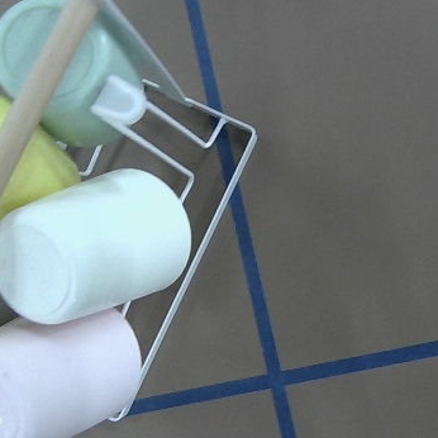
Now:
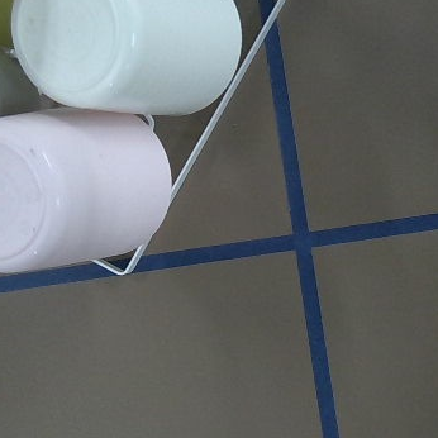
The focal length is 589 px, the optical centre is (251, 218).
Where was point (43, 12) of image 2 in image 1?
[13, 254]
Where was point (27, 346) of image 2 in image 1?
out of view
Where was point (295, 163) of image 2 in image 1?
[264, 309]
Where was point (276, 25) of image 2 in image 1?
[238, 188]
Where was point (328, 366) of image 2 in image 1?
out of view
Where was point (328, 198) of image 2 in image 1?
[296, 339]
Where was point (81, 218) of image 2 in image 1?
[50, 419]
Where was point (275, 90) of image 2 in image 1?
[242, 244]
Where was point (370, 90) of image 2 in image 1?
[326, 239]
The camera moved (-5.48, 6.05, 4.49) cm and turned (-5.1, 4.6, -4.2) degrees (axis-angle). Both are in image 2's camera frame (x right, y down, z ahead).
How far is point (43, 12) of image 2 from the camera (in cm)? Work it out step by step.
Same point in image 1: (13, 254)
Lens distortion: small
Without the rotation = (13, 254) rotated by (5.1, -4.6, 4.2) degrees = (-44, 182)
Shift in y = 182 − 12 = 170 px
Pixels from centre = 182 − 218 = -36 px
Depth = (focal length × move down − pixels from centre × move ahead) ÷ shift = (589 × 6.05 − (-36) × 4.49) ÷ 170 = (3563.45 − (-161.64)) ÷ 170 = 3725.09 ÷ 170 = 21.9 cm
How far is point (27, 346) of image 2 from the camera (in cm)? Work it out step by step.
Same point in image 1: out of view, so can't triangulate
Depth ≈ 37.2 cm
